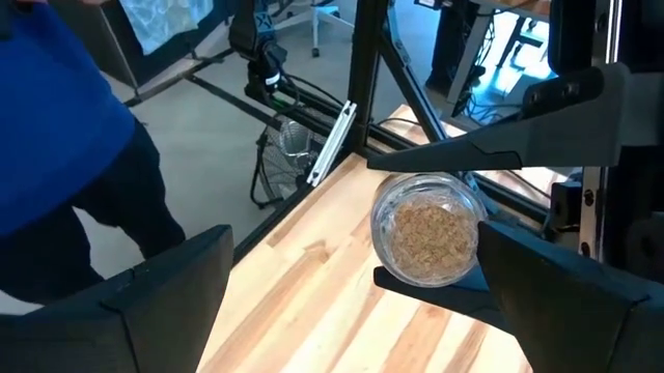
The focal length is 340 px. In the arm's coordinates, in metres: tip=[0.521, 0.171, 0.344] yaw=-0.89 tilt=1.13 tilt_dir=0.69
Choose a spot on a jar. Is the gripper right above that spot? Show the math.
Jar: pixel (427, 228)
Where the gripper would land: below the picture
Offset right in the picture ≈ 0.022 m
Offset up in the picture ≈ 0.004 m
Picture right, in the arm's axes = (cos(yaw), sin(yaw)) = (cos(-0.89), sin(-0.89)) = (0.629, -0.777)
Picture up, in the arm's axes = (-sin(yaw), cos(yaw)) = (0.777, 0.629)
Move = offset right × picture right + offset up × picture up = 0.022 × (0.629, -0.777) + 0.004 × (0.777, 0.629) = (0.017, -0.015) m
Target = tip + move = (0.521, 0.171) + (0.017, -0.015) = (0.538, 0.156) m
Distance to move = √(0.017² + (-0.015)²) = 0.023 m
Lined up (within 0.02 m)? 0.023 ≥ 0.02, so no
